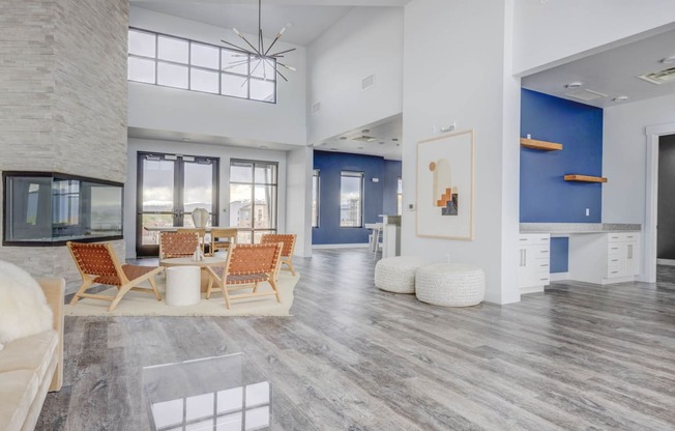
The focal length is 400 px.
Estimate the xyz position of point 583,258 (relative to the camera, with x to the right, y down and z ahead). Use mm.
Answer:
(4236, 740, 6836)

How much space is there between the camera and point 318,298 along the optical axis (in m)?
5.12

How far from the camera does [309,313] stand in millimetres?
4352

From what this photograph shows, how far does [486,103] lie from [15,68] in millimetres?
6222

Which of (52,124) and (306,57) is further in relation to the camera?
(306,57)

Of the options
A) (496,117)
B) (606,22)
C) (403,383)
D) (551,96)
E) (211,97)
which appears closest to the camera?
(403,383)

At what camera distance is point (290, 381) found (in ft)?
8.32

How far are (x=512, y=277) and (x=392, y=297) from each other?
155 cm

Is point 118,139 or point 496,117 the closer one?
point 496,117

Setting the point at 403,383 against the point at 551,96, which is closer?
the point at 403,383

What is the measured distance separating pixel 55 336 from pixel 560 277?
725 centimetres

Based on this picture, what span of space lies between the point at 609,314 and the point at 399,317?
242 cm

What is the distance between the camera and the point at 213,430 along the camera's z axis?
1.94 metres

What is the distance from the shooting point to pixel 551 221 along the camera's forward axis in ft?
21.4

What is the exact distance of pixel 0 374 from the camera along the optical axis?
4.97ft

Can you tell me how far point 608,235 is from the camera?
6.54 meters

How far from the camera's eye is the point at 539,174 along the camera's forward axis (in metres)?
6.32

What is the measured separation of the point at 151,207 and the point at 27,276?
26.2ft

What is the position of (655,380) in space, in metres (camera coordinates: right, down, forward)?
(2.11, 1.09, 2.62)

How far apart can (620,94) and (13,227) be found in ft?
30.5

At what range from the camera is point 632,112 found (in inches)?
279

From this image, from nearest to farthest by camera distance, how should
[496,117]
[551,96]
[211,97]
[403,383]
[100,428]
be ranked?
1. [100,428]
2. [403,383]
3. [496,117]
4. [551,96]
5. [211,97]

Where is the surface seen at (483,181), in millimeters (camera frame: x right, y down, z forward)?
(1922, -442, 5207)
